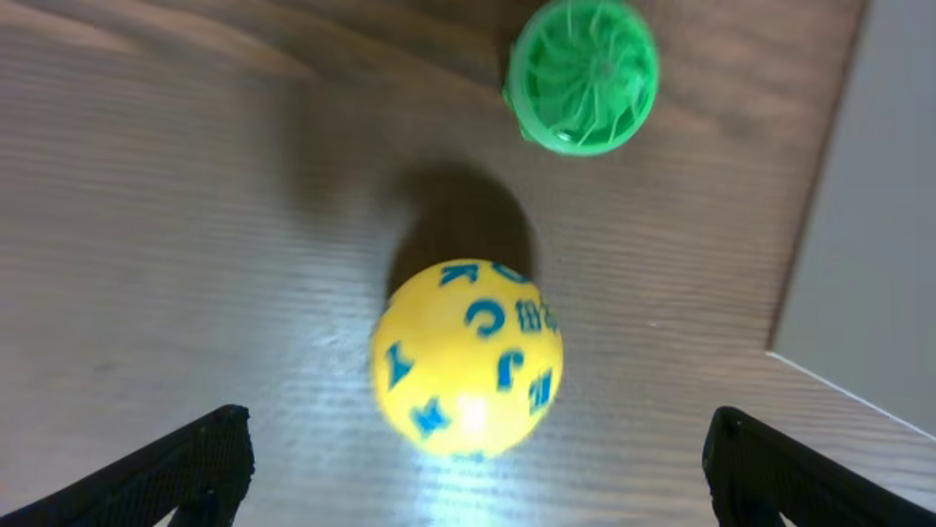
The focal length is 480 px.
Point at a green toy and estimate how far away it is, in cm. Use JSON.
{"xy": [581, 73], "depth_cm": 15.5}
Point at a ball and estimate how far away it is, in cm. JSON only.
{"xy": [468, 376], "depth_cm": 13.4}
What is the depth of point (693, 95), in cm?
19.0
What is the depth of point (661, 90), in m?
0.19
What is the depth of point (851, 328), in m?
0.18
